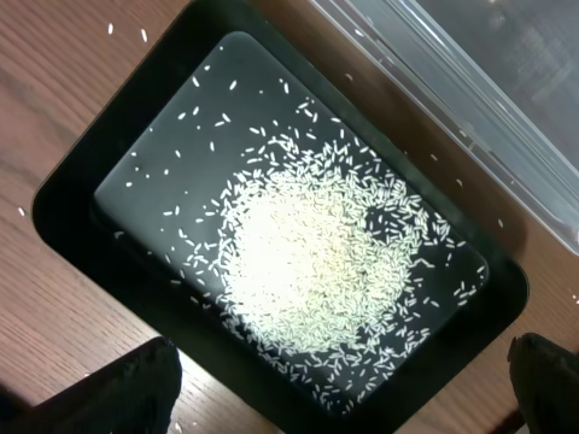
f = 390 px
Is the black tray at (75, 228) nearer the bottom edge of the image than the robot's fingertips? no
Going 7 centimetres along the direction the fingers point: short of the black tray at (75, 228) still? yes
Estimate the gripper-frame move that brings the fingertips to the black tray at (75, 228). 17.7 centimetres to the left, then 4.8 centimetres down, then 15.8 centimetres forward
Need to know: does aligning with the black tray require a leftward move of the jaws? yes
